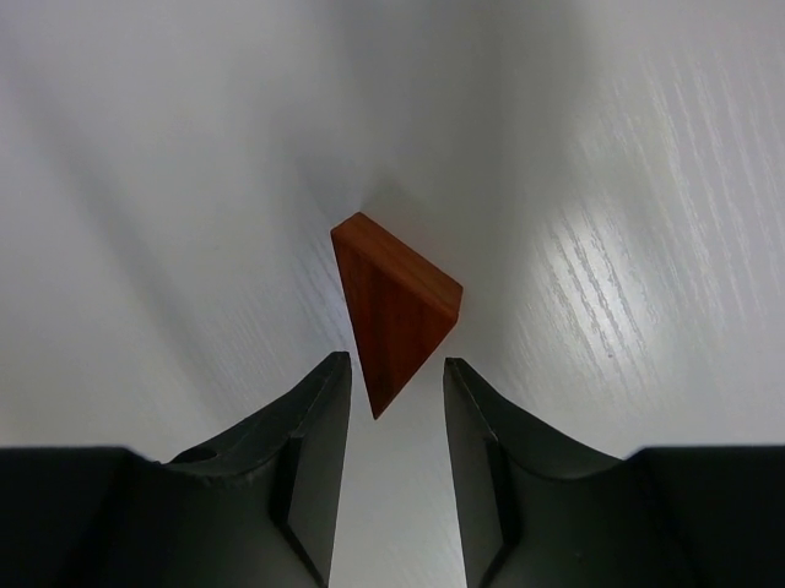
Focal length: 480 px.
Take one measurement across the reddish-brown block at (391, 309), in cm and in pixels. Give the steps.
Physical size ≈ 3.4 cm
Endpoints: (351, 319), (461, 293)
Size in the image = sqrt((461 - 351)^2 + (319 - 293)^2) = 113 px
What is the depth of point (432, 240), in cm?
15.1
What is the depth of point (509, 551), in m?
0.063
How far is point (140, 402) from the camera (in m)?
0.195
